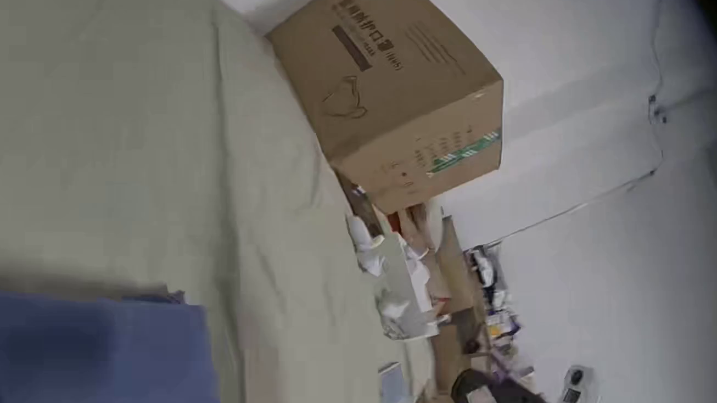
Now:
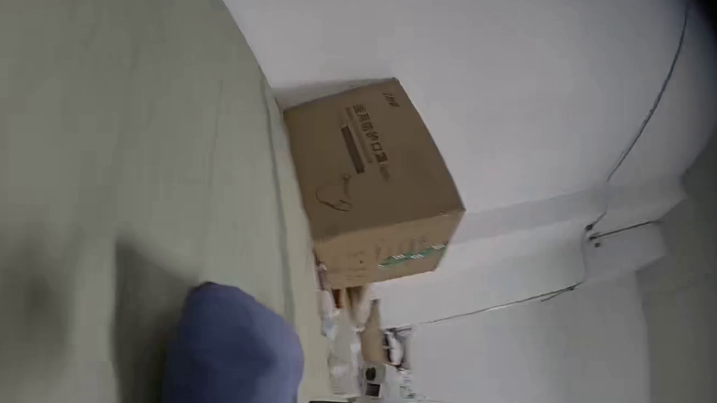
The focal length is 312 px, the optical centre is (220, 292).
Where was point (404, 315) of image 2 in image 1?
[484, 230]
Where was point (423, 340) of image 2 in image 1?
[510, 255]
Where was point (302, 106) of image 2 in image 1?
[285, 22]
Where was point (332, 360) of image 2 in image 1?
[386, 299]
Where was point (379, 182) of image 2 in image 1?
[390, 73]
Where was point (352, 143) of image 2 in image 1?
[349, 41]
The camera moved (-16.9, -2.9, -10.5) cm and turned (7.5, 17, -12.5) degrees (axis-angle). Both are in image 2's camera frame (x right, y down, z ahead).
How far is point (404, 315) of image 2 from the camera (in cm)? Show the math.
Same point in image 1: (484, 230)
Lens distortion: too large to triangulate
Estimated depth ~ 242.6 cm
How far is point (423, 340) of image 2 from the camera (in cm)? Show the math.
Same point in image 1: (510, 255)
Lens distortion: too large to triangulate
Estimated depth ~ 249.7 cm
